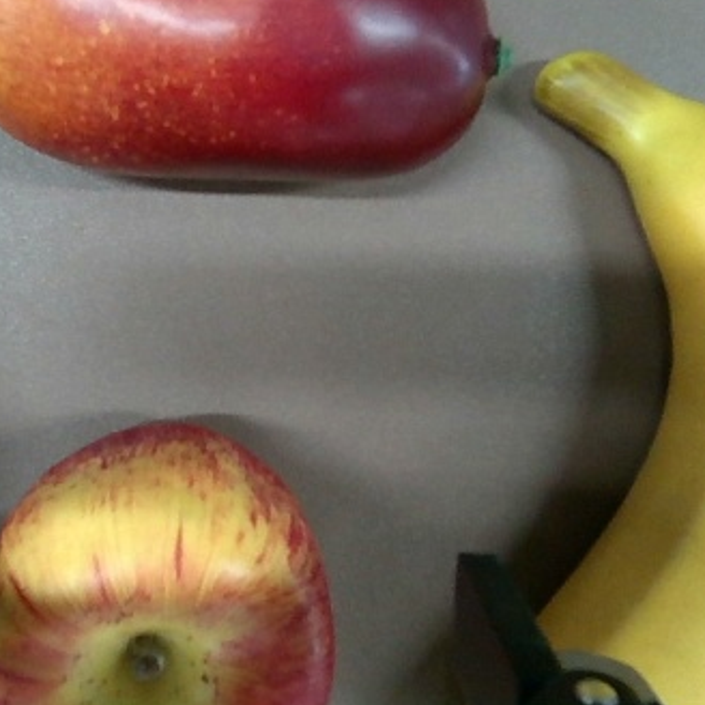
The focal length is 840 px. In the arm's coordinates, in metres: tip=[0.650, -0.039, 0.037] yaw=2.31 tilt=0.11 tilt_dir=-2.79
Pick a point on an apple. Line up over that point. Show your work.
Apple: at (153, 632)
Where the gripper would land: (210, 601)
Gap right in the picture ≈ -0.010 m
Gap up in the picture ≈ 0.001 m
Picture right, in the arm's axes = (cos(yaw), sin(yaw)) = (cos(2.31), sin(2.31)) = (-0.674, 0.739)
Picture up, in the arm's axes = (-sin(yaw), cos(yaw)) = (-0.739, -0.674)
Move = gap right · picture right + gap up · picture up = -0.010 · (-0.674, 0.739) + 0.001 · (-0.739, -0.674) = (0.006, -0.008) m
New position = tip + move = (0.650, -0.039) + (0.006, -0.008) = (0.656, -0.047) m
Distance to move = √(0.006² + (-0.008)²) = 0.010 m
Lined up to begin with (within 0.02 m)? 0.010 < 0.02, so yes
